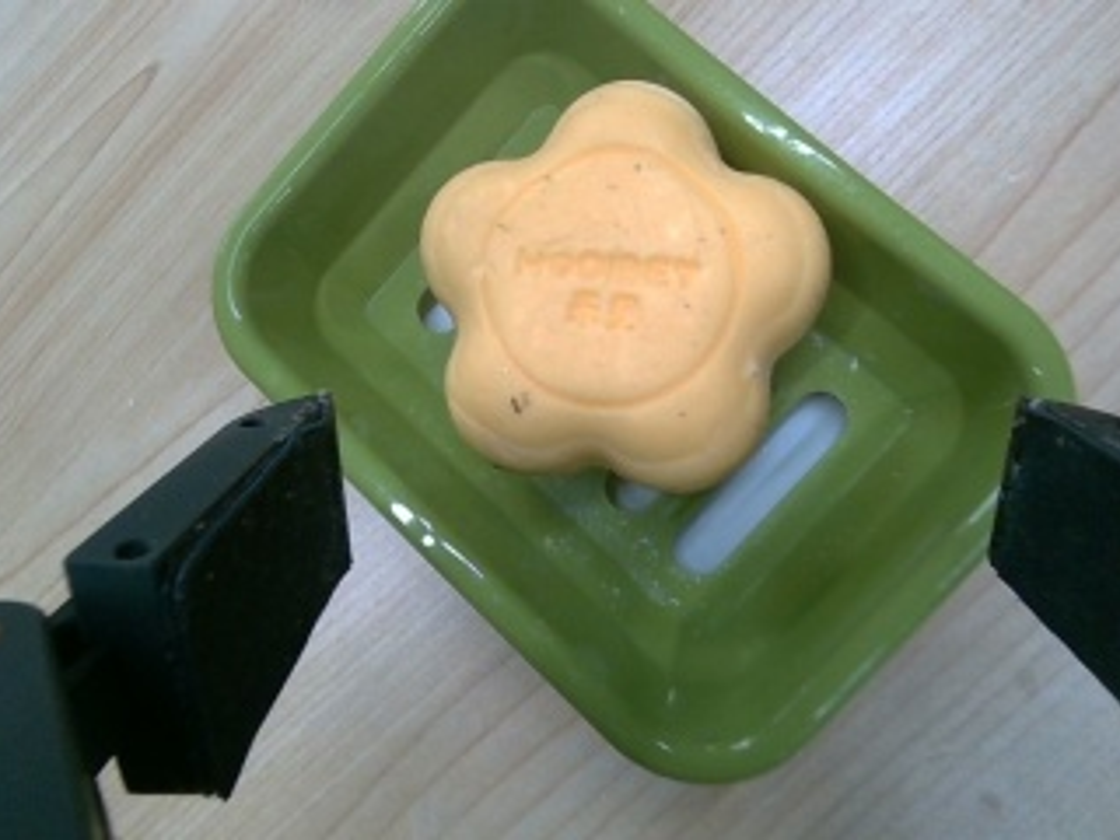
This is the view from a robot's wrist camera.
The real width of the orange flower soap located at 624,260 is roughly 0.057 m.
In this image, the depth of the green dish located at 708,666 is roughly 0.130 m.
